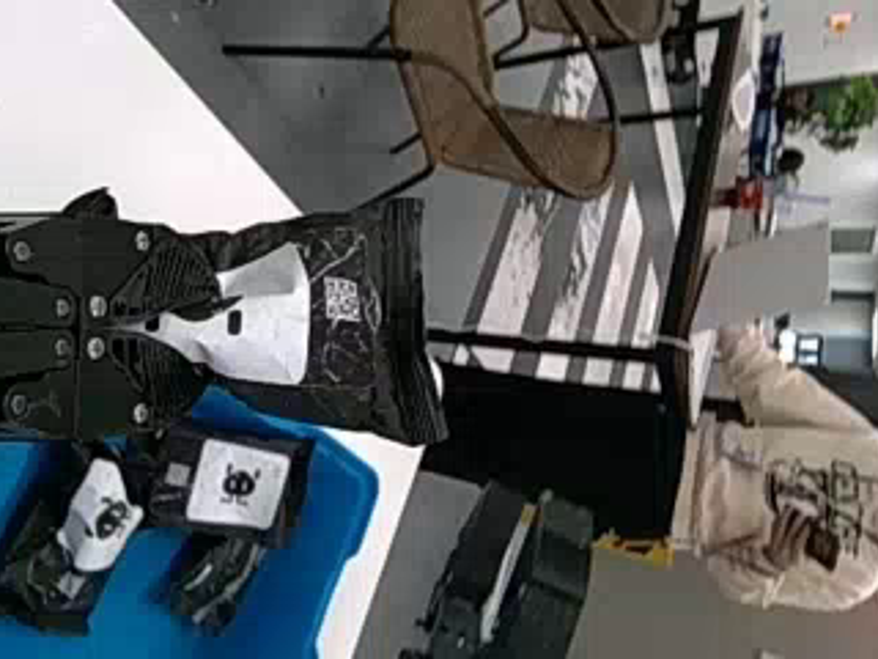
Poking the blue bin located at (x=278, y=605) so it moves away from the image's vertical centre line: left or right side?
right
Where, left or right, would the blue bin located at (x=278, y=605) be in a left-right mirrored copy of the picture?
right
